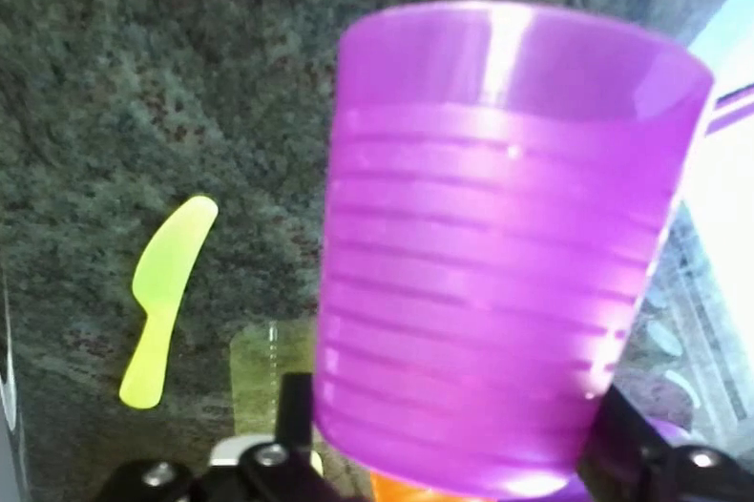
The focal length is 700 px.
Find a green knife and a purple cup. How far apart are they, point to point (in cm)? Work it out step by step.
Green knife: pixel (166, 299), depth ≈ 32.4 cm
Purple cup: pixel (481, 251), depth ≈ 11.8 cm
Offset across the image ≈ 9.7 cm
Depth offset = 32.4 - 11.8 = 20.6 cm
Distance = sqrt(offset across the image^2 + depth offset^2) = sqrt(9.7^2 + 20.6^2) = 22.8 cm
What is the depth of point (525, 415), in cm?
12.9
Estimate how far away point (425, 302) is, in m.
0.124
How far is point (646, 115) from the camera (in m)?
0.110
